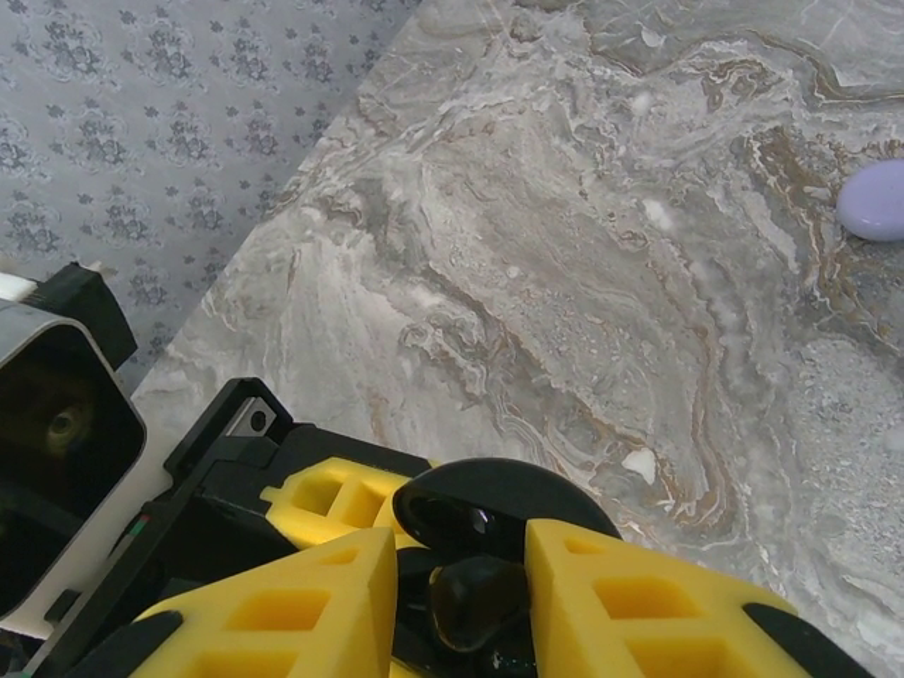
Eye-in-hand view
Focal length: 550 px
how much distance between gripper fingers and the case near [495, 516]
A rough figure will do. About 1cm straight-line.
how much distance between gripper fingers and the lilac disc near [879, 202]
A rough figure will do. About 34cm straight-line.
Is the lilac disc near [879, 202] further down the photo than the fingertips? No.
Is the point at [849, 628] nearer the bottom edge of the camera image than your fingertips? Yes.
